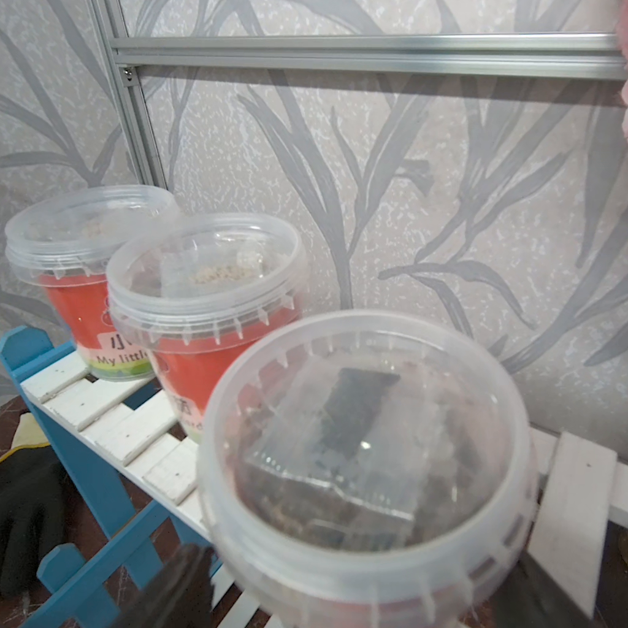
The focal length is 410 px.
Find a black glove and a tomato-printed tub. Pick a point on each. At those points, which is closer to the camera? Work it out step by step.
Black glove: at (8, 529), depth ≈ 41.9 cm
Tomato-printed tub: at (204, 284), depth ≈ 13.6 cm
Comparison: 13.6 < 41.9
Answer: tomato-printed tub
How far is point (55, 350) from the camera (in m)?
0.212
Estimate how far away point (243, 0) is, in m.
0.505
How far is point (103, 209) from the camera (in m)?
0.190
